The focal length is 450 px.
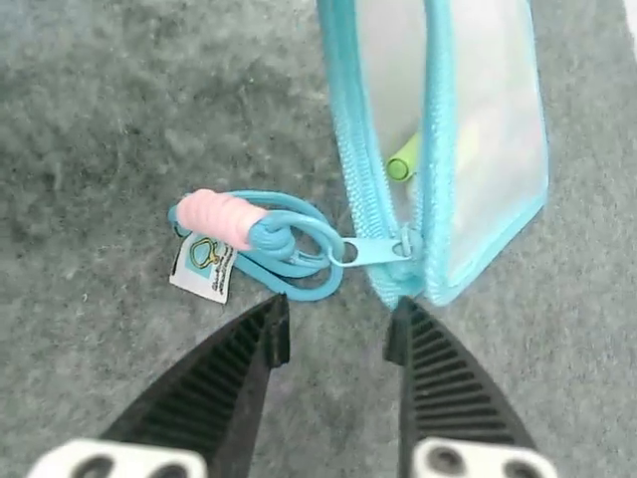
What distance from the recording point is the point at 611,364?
0.35 m

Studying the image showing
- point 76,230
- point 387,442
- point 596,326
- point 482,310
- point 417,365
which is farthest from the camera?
point 596,326

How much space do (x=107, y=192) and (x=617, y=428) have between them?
1.269 ft

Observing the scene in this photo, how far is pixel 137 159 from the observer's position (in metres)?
0.19

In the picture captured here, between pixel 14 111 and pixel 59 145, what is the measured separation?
20mm

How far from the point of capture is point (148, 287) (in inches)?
7.37

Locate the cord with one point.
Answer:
[287,240]

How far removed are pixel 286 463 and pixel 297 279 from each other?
0.08 meters

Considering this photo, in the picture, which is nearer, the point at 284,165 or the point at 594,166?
the point at 284,165

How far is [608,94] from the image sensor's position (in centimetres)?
40.2

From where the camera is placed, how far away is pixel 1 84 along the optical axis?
174 millimetres

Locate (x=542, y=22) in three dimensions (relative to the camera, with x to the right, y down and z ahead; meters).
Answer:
(0.176, -0.177, 0.368)

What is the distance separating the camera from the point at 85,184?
7.19 inches

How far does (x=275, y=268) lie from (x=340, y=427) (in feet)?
0.27

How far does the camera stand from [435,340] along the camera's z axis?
110mm

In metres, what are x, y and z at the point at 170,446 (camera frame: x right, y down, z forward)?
(-0.029, 0.038, 0.082)

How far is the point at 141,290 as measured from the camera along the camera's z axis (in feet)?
0.61

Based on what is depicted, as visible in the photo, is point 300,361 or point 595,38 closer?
point 300,361
